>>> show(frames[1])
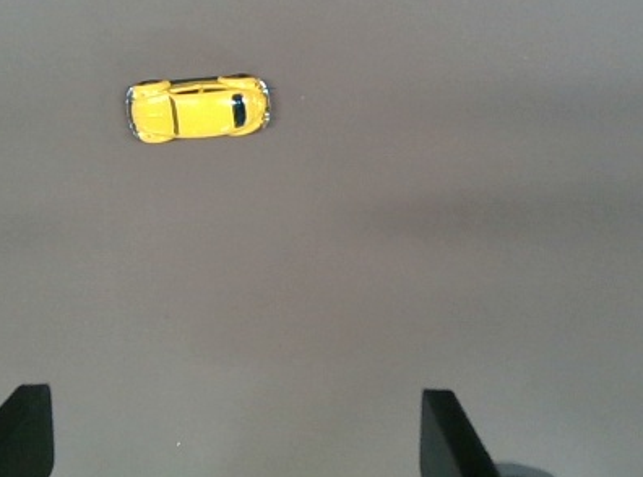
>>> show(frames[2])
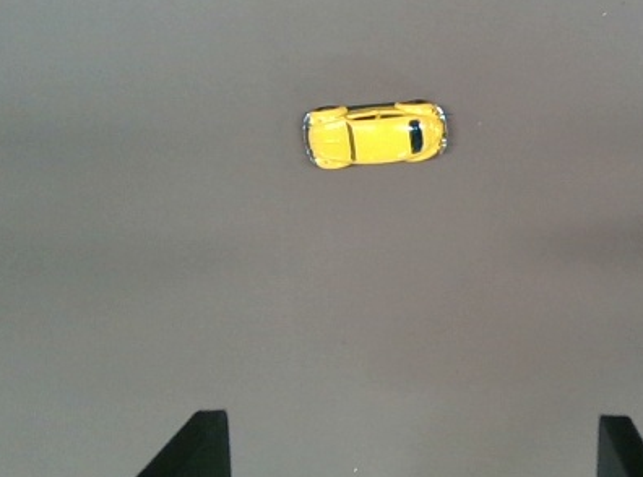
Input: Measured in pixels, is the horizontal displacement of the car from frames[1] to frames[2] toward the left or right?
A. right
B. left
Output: A. right
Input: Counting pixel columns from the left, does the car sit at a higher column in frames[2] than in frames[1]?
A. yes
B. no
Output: A. yes
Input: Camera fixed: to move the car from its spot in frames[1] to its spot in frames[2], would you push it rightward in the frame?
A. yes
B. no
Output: A. yes
